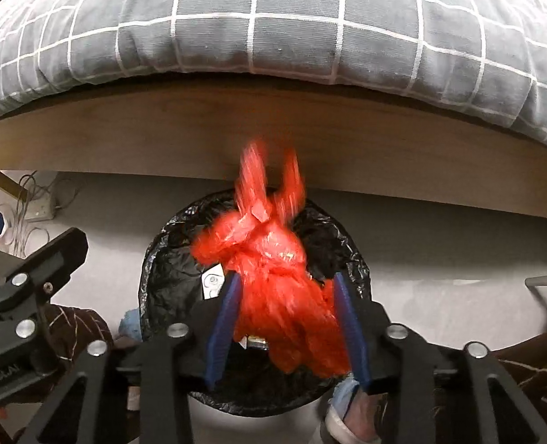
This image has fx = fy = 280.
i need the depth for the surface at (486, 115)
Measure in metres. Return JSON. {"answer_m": 0.143}
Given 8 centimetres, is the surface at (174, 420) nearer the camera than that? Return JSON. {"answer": true}
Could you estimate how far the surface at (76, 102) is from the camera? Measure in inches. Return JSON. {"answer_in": 8.2}
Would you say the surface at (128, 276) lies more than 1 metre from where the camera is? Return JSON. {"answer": false}
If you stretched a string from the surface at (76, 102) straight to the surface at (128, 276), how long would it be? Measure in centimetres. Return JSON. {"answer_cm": 46.2}
